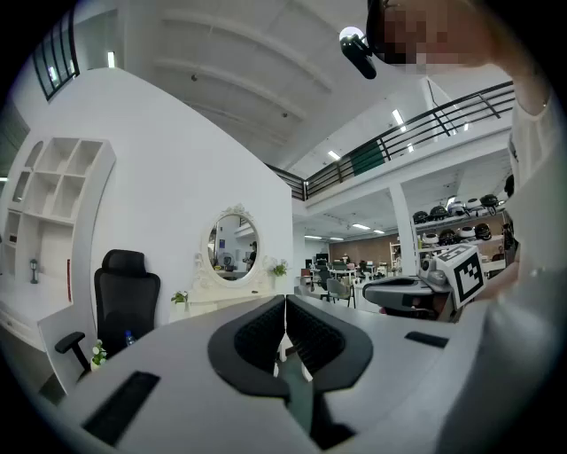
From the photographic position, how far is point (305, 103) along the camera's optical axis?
312.5cm

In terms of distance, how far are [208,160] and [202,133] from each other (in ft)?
1.251

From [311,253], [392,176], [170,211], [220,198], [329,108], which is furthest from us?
[311,253]

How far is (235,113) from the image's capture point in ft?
12.105

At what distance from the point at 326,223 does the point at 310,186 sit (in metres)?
1.616

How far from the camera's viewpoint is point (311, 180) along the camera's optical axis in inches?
163.75

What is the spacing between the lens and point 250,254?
48.03 inches

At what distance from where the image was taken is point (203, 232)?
99.5cm

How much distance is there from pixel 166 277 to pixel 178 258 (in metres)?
0.176

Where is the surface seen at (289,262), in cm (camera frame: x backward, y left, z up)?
(-144.7, -6.3, -38.9)

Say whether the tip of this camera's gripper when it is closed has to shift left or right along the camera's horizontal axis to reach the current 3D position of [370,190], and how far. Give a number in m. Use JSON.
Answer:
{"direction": "right", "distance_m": 1.819}

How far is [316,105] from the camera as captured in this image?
3.101 m

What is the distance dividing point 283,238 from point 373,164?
287.1 centimetres

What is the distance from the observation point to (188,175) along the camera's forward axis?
1002mm

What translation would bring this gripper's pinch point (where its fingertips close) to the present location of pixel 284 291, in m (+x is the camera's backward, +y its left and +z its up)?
(-1.201, -0.005, -0.617)

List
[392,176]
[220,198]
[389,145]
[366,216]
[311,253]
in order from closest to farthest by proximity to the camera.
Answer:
[220,198] < [392,176] < [389,145] < [366,216] < [311,253]

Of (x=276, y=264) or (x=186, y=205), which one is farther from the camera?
(x=276, y=264)

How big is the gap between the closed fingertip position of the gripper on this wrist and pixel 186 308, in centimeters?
101.8

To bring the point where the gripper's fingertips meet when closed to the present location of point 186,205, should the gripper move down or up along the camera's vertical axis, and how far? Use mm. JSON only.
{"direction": "up", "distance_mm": 234}

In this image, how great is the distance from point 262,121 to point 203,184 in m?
4.499

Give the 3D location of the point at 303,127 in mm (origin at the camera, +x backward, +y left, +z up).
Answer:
(-4037, -698, 3512)

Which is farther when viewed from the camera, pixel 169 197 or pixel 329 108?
pixel 329 108

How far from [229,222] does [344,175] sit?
3234 millimetres

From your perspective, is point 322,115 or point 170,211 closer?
point 170,211

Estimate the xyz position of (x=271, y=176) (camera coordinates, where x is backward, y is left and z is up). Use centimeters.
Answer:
(-156.0, 14.6, 62.1)

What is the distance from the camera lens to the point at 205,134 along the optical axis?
3.815 feet

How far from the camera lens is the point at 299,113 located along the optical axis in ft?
11.407
